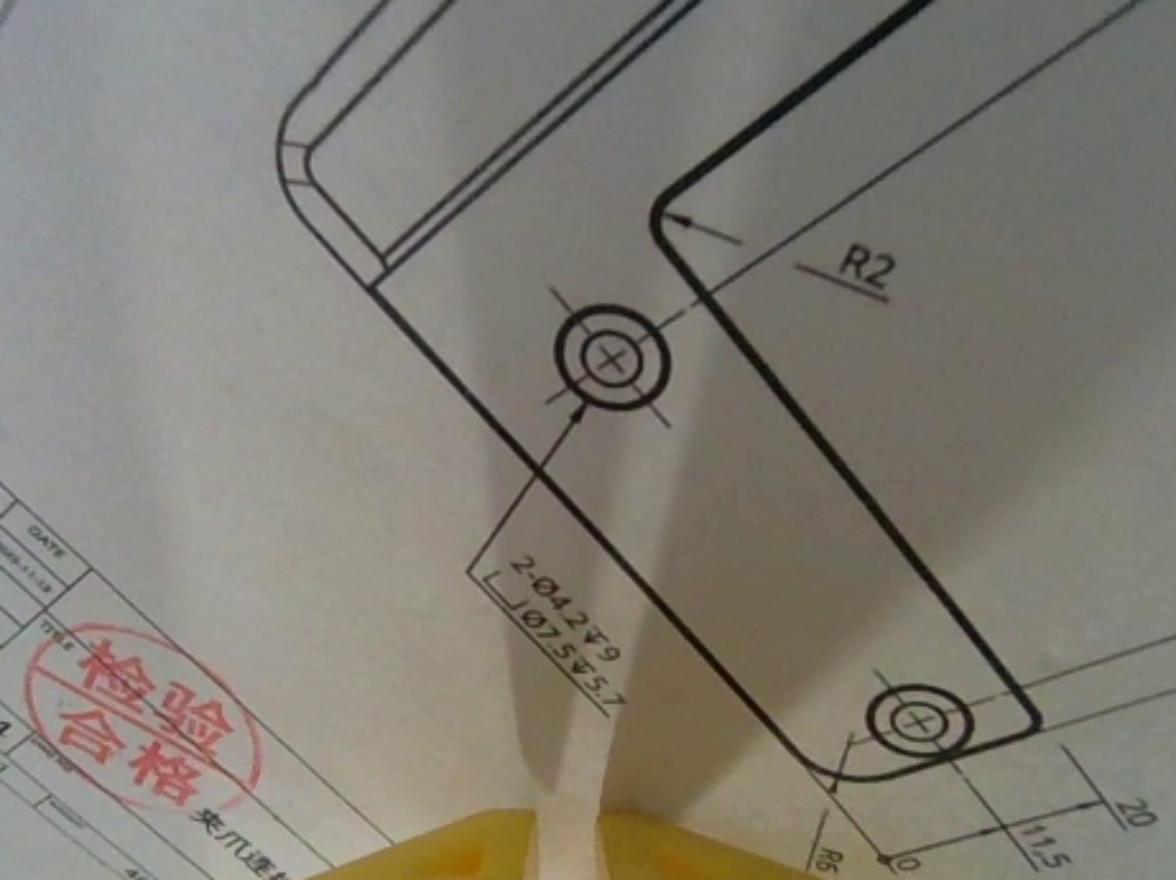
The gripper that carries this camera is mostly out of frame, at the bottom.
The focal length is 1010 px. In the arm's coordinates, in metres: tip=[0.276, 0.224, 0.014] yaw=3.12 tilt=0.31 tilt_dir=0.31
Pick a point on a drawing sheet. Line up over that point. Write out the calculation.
Drawing sheet: at (258, 271)
Spot straight below the gripper: (573, 849)
Offset right in the picture ≈ -0.023 m
Offset up in the picture ≈ 0.055 m
Picture right, in the arm's axes = (cos(yaw), sin(yaw)) = (cos(3.12), sin(3.12)) = (-1.000, 0.022)
Picture up, in the arm's axes = (-sin(yaw), cos(yaw)) = (-0.022, -1.000)
Move = offset right × picture right + offset up × picture up = -0.023 × (-1.000, 0.022) + 0.055 × (-0.022, -1.000) = (0.022, -0.056) m
Goal = tip + move = (0.276, 0.224) + (0.022, -0.056) = (0.298, 0.168) m
Distance to move = √(0.022² + (-0.056)²) = 0.060 m
Already lined up (within 0.02 m)? 0.060 ≥ 0.02, so no
